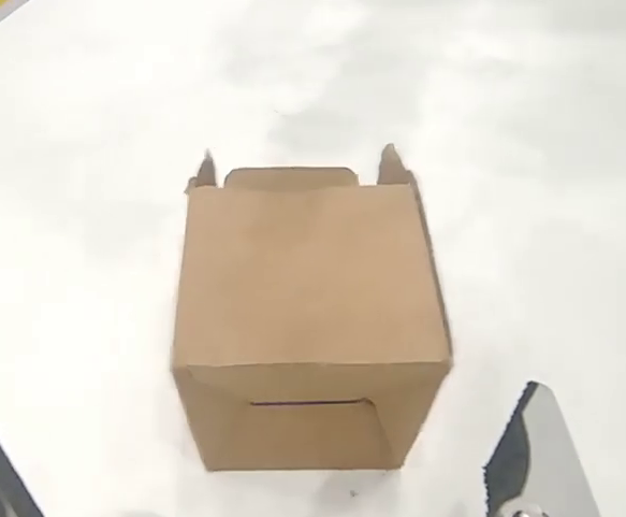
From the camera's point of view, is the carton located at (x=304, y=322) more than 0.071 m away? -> yes
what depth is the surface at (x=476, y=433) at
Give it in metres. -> 0.213 m
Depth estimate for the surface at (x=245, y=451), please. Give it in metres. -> 0.183 m
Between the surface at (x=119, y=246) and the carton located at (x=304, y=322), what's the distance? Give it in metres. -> 0.171 m
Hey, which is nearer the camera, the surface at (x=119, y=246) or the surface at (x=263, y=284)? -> the surface at (x=263, y=284)
